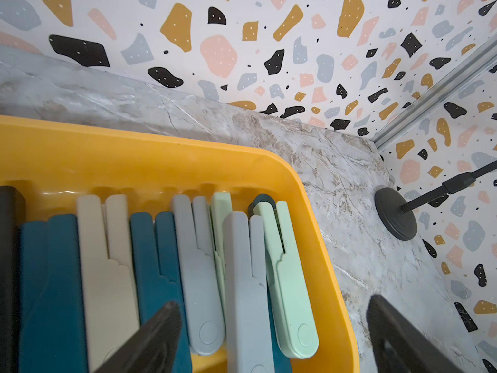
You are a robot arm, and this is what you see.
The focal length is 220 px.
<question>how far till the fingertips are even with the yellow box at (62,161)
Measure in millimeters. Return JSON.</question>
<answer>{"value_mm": 100}</answer>
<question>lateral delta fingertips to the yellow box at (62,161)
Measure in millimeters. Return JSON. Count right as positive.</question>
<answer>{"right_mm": -165}</answer>
